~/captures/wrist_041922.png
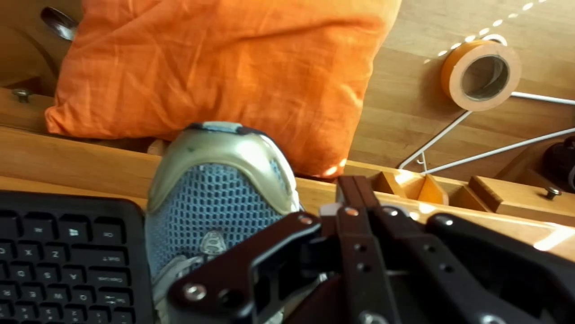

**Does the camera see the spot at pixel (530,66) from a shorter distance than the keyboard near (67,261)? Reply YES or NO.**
NO

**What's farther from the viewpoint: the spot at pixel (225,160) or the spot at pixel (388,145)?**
spot at pixel (388,145)

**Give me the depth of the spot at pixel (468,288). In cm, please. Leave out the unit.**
7.9

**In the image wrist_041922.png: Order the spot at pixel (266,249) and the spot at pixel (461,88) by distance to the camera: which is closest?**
spot at pixel (266,249)

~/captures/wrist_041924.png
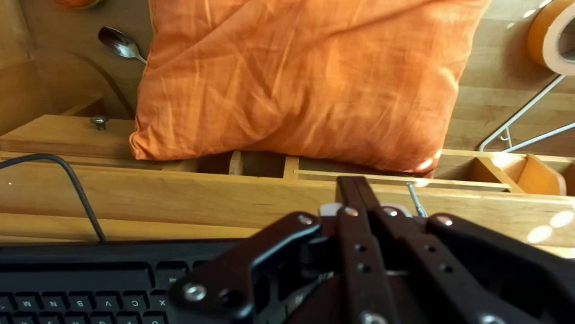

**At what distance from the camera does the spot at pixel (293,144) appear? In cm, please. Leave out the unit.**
40.3

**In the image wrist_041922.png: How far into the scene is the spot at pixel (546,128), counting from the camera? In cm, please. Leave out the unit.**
67.0

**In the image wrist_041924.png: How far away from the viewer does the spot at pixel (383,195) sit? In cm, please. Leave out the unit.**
26.0

